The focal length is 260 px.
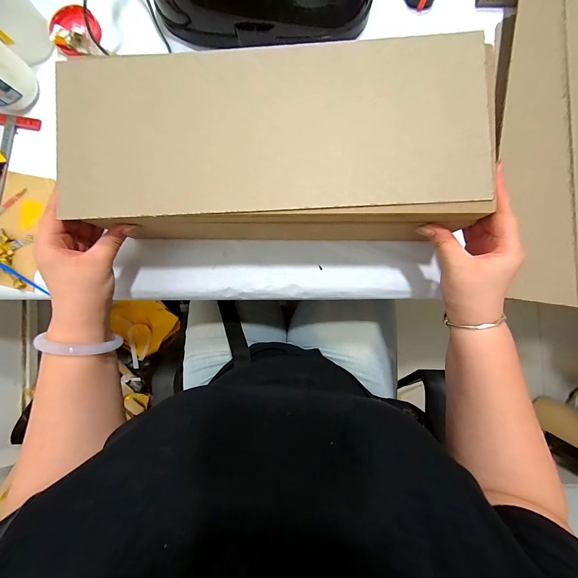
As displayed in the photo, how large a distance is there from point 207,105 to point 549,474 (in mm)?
540

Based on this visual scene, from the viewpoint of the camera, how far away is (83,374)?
0.298 metres

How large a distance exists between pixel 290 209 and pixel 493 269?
0.220 metres

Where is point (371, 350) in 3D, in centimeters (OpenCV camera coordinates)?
(15.8, 11.7, 49.4)

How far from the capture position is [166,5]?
0.355 meters

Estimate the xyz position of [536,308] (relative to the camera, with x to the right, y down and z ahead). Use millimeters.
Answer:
(1026, 83, 1070)

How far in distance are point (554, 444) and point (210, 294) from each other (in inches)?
56.29

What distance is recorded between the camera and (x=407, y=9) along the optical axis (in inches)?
14.75

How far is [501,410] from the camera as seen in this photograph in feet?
0.919

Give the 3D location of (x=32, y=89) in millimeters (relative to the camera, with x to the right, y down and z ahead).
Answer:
(-381, -297, 385)

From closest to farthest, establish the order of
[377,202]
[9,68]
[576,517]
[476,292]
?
1. [377,202]
2. [476,292]
3. [9,68]
4. [576,517]

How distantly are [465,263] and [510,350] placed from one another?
0.114 m

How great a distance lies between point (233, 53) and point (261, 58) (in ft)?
0.101

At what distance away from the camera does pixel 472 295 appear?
0.934 ft

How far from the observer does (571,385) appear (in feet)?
3.430

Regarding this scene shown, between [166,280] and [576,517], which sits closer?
[166,280]

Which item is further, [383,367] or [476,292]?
[383,367]

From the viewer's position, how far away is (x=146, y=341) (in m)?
0.825

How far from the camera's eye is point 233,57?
0.269m

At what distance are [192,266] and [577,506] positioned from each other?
58.34 inches

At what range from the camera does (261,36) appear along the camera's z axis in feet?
1.171

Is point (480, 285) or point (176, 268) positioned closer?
point (480, 285)

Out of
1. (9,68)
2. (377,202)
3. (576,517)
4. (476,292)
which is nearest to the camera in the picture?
(377,202)
